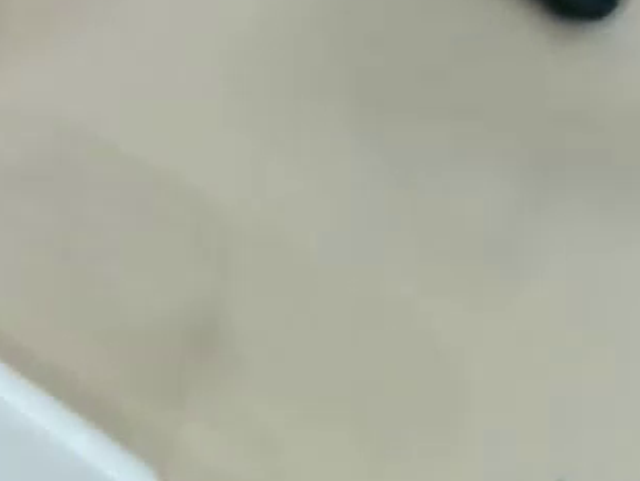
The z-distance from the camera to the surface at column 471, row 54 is 43.6 centimetres.
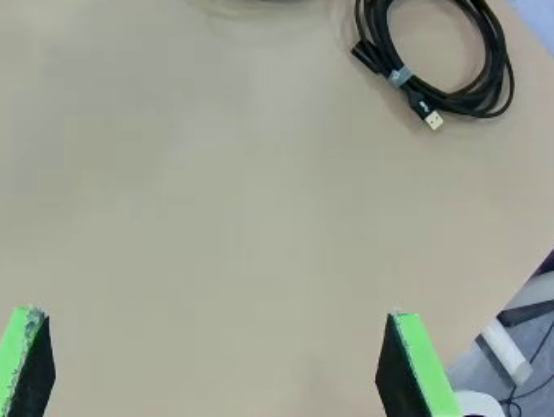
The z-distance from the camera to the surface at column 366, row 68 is 50.2 centimetres.
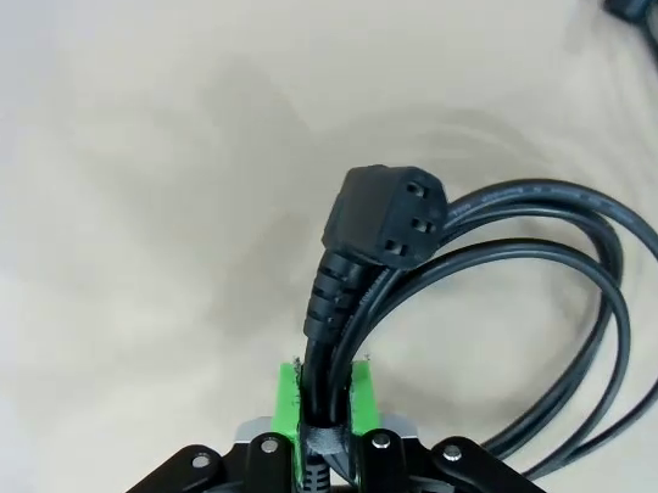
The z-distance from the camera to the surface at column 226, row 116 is 15.2 centimetres.
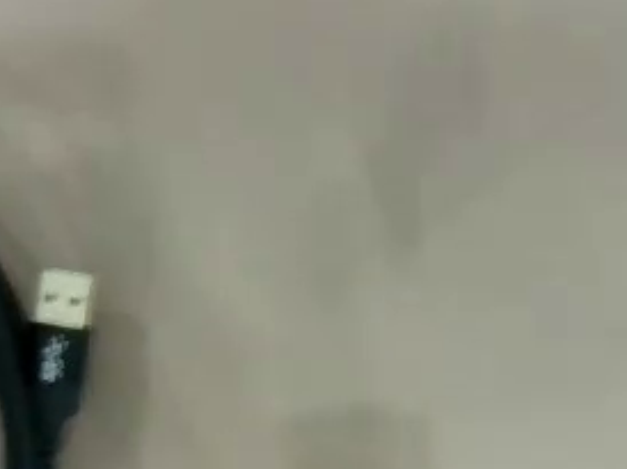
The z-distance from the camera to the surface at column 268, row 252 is 20.2 centimetres.
